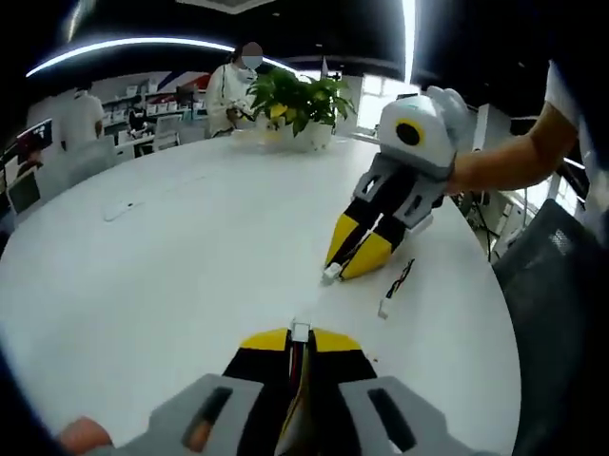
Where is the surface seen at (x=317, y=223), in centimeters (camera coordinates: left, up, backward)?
(-1.8, 1.5, -25.8)

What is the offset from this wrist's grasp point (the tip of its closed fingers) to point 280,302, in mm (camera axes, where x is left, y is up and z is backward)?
(15, -1, -25)

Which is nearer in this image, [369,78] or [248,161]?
[248,161]

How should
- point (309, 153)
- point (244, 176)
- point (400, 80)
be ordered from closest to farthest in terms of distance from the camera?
point (244, 176)
point (309, 153)
point (400, 80)

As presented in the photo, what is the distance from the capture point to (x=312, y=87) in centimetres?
52.1

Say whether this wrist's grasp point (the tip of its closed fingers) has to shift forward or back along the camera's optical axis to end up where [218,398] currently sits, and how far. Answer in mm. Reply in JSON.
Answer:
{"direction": "back", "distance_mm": 77}

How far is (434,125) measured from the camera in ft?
0.391

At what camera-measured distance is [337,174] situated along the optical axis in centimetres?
47.2

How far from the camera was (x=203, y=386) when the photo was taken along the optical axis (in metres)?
0.045

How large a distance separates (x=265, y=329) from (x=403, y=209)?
149 millimetres

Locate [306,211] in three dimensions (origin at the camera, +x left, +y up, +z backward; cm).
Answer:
(-0.5, 3.5, -28.3)

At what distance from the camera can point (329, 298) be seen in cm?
15.7

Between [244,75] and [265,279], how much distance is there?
1.700 m

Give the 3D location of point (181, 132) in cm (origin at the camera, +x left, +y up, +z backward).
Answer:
(165.6, 140.4, -209.4)

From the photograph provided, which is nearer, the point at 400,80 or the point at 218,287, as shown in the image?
the point at 218,287

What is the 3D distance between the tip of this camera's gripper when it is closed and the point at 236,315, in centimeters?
4.8

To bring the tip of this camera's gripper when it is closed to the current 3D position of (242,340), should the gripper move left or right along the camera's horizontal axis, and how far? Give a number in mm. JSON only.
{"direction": "left", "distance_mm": 38}

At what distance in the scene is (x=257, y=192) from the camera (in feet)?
1.070

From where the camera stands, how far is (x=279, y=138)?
2.031 ft

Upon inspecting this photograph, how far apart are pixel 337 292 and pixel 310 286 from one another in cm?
2.3

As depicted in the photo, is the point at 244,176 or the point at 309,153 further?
the point at 309,153

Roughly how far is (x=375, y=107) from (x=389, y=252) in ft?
17.981

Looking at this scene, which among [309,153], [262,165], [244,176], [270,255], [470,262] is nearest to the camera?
[270,255]

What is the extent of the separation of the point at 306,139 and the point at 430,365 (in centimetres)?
67.5

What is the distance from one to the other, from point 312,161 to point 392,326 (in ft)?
1.695

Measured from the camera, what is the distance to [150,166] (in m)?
0.472

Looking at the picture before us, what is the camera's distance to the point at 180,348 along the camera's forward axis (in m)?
0.101
